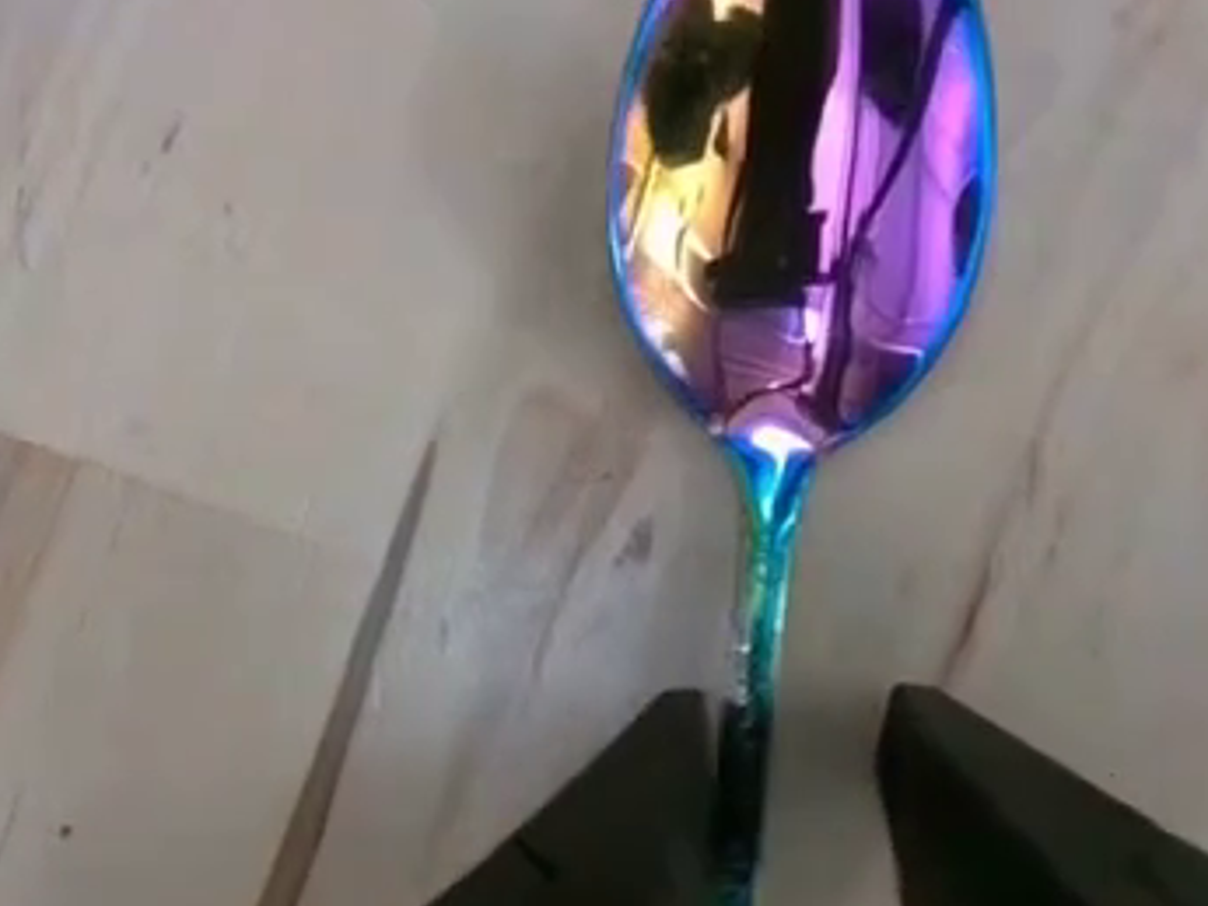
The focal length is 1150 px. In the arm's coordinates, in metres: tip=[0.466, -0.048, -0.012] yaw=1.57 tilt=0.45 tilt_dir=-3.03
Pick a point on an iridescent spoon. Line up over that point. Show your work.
Iridescent spoon: pixel (800, 166)
Spot straight below the gripper: (822, 755)
Error right in the image ≈ -0.002 m
Error up in the image ≈ 0.048 m
Image right, in the arm's axes = (cos(yaw), sin(yaw)) = (cos(1.57), sin(1.57)) = (0.001, 1.000)
Image up, in the arm's axes = (-sin(yaw), cos(yaw)) = (-1.000, 0.001)
Move = error right × image right + error up × image up = -0.002 × (0.001, 1.000) + 0.048 × (-1.000, 0.001) = (-0.048, -0.002) m
Target = tip + move = (0.466, -0.048) + (-0.048, -0.002) = (0.418, -0.050) m
Length of the move = √((-0.048)² + (-0.002)²) = 0.048 m
Already lined up (within 0.02 m)? 0.048 ≥ 0.02, so no
